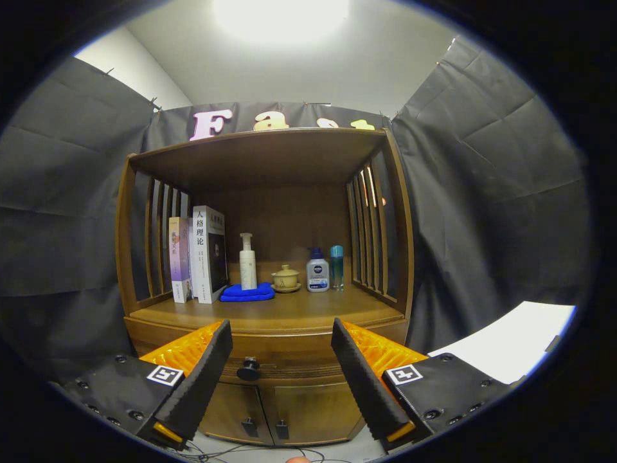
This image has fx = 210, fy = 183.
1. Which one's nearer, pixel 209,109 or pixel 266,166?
pixel 266,166
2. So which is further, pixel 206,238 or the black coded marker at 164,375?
pixel 206,238
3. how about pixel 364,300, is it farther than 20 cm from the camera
Yes
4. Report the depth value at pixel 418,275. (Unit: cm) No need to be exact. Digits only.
105
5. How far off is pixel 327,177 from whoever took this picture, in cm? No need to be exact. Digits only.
62
